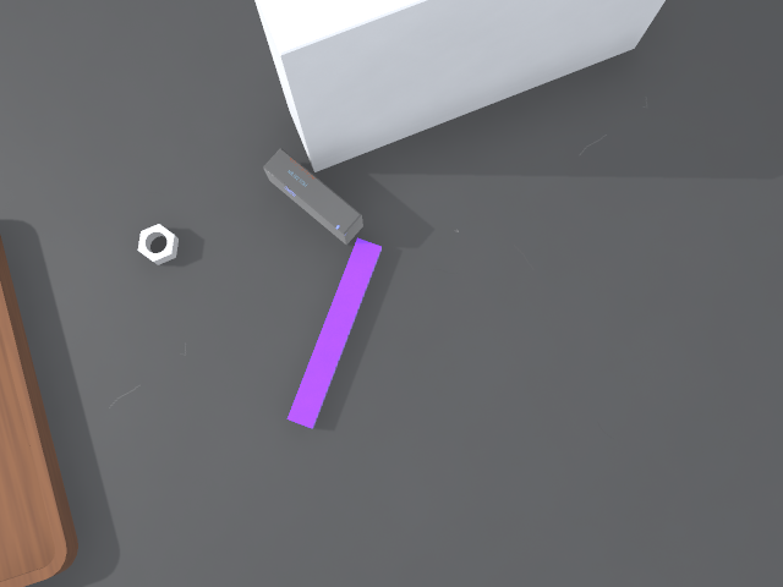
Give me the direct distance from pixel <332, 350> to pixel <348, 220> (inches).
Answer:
Roughly 2.8 inches.
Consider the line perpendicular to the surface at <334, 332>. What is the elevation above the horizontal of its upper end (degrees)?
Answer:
Roughly 90°.
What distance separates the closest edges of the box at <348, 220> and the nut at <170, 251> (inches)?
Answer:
Roughly 2.4 inches.
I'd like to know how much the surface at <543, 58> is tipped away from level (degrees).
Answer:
Roughly 90°.
